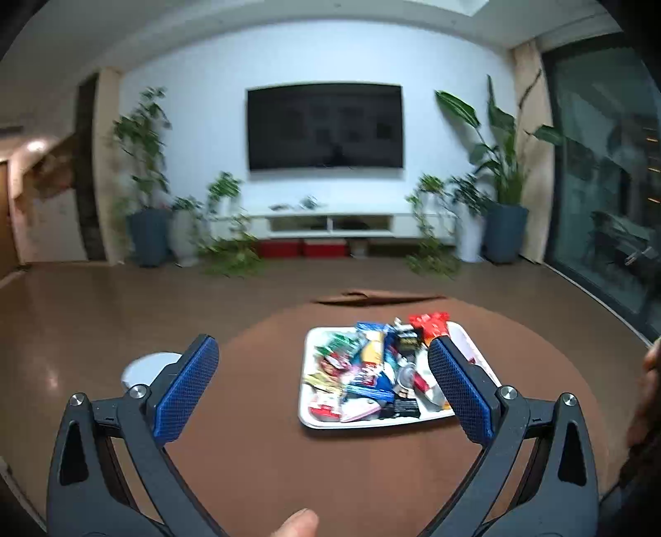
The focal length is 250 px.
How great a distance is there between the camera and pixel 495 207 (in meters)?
1.87

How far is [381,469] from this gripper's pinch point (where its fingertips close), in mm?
214

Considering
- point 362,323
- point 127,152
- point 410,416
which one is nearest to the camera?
point 410,416

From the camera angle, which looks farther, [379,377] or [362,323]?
[362,323]

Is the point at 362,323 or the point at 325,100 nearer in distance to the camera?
the point at 362,323

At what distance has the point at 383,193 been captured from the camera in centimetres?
219.7

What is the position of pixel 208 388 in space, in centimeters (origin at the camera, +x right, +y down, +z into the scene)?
(-16.9, 18.4, 31.6)

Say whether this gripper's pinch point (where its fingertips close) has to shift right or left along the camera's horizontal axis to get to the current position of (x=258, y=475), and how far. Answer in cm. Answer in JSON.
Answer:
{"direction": "left", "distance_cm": 6.9}

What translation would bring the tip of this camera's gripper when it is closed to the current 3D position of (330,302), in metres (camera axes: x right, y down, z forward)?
(0.017, 0.049, 0.431)

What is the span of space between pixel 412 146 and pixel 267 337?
7.268 feet

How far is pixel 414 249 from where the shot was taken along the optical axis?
2235 mm

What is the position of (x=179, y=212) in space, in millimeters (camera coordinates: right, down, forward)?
(-1254, -459, 1944)

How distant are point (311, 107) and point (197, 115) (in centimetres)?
109.0

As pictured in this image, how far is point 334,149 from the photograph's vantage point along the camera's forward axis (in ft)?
6.72

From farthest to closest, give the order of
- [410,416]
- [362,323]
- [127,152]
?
[127,152], [362,323], [410,416]

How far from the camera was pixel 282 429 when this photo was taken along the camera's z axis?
26.2 centimetres

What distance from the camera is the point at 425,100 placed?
1.88 meters

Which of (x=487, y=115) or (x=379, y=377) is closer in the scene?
(x=379, y=377)

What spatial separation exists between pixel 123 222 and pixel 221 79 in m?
1.77

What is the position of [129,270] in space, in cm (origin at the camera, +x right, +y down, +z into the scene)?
(-199.4, 6.3, 206.8)

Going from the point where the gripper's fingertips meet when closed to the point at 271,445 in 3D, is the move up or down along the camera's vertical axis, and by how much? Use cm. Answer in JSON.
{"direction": "down", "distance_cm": 17.8}

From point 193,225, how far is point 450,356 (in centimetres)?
230.2

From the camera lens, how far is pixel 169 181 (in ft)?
6.81

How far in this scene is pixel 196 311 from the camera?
1.47 m

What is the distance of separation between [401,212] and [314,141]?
3.161ft

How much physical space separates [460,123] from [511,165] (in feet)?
2.10

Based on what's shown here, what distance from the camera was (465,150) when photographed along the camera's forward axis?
2011 mm
